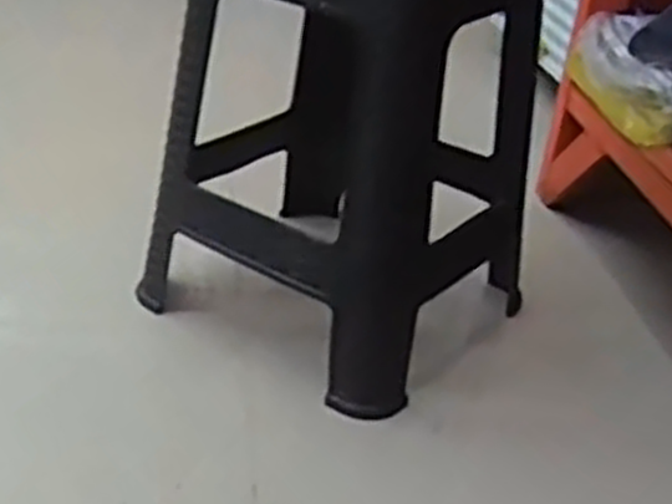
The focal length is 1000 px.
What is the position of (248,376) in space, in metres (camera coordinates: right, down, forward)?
(-0.095, 0.134, 1.073)

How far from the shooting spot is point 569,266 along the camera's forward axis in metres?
1.34

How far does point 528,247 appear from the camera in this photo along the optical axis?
1281 millimetres

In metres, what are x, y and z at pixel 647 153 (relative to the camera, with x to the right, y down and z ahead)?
(0.384, -0.122, 1.255)

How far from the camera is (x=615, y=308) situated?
130.4 cm

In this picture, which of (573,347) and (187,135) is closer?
(187,135)

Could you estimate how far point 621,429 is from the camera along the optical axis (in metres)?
1.08

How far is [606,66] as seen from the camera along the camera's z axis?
135.3 cm

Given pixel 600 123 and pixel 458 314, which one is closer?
pixel 458 314

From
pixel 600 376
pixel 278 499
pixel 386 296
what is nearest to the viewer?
pixel 278 499

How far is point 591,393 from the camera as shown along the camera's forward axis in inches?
44.63

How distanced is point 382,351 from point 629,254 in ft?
1.74

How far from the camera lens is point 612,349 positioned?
122.9 cm

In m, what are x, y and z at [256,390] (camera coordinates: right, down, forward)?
(-0.084, 0.146, 1.048)

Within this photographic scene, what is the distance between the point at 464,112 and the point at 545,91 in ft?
2.23

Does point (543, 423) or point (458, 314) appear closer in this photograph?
point (543, 423)

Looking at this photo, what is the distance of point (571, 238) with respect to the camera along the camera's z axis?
4.748 ft

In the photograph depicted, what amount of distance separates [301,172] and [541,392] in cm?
44.7

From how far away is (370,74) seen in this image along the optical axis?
1.01 meters

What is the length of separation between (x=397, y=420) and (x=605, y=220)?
1.826 ft

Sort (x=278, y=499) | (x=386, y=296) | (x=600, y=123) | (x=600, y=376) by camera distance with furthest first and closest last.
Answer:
(x=600, y=123) > (x=600, y=376) > (x=386, y=296) > (x=278, y=499)

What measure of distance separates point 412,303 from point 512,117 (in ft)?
0.99

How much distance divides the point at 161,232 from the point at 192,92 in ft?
0.58
